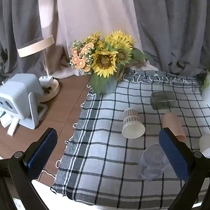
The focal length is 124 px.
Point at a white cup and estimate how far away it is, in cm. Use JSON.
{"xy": [207, 144], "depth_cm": 27.0}
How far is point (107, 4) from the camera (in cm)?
45.4
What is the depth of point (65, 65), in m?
0.747
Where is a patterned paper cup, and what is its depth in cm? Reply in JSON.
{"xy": [132, 123], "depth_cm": 35.5}
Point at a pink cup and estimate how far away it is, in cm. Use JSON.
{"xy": [172, 123], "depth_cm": 35.0}
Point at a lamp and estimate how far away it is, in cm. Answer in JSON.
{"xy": [56, 88], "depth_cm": 58.6}
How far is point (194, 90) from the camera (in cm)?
56.4
